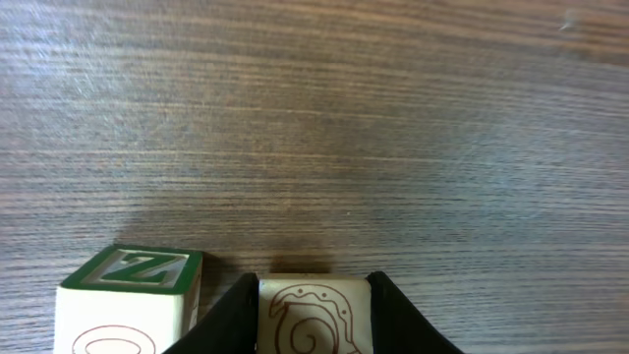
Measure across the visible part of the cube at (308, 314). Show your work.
True span ≈ 3.1 cm
Edges: (258, 314), (370, 314)
Apparent span = 370 − 258 = 112 px
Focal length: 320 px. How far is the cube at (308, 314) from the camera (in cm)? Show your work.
Distance = focal length × true span ÷ apparent span = 320 × 3.1 ÷ 112 = 8.9 cm
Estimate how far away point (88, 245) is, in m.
0.104
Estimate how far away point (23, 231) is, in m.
0.100
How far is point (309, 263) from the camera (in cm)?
11.7
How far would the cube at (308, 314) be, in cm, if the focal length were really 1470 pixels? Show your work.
Distance = focal length × true span ÷ apparent span = 1470 × 3.1 ÷ 112 = 40.7 cm
